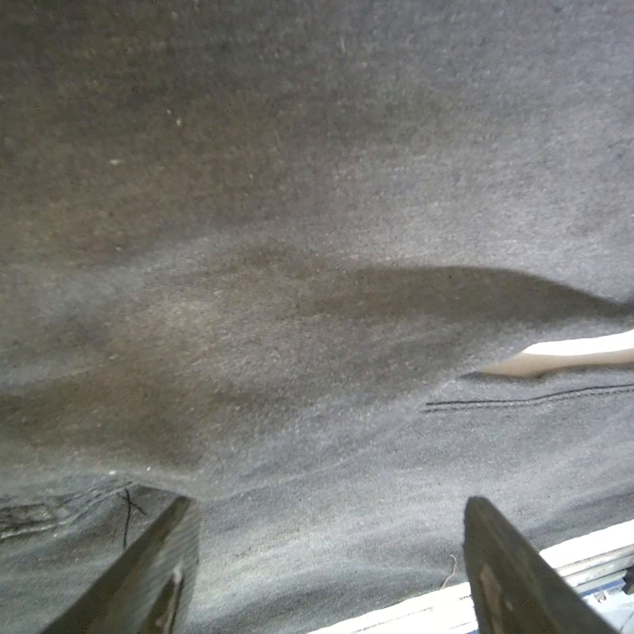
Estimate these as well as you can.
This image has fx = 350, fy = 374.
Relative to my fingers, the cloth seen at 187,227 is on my left.
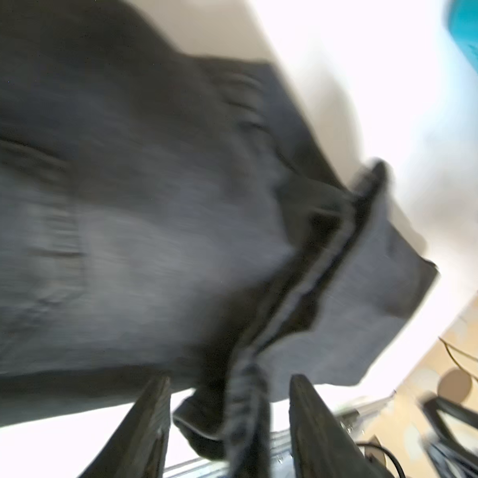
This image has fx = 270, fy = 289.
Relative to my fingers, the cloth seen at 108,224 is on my left.
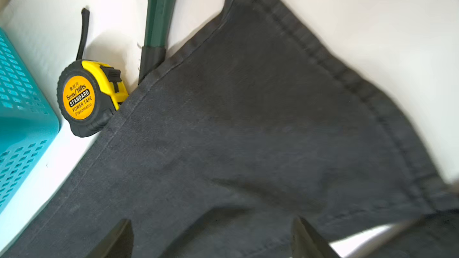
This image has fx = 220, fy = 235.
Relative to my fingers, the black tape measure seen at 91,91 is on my left.
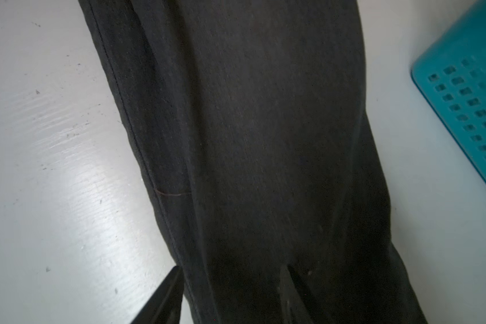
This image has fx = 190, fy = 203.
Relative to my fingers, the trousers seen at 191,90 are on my left.
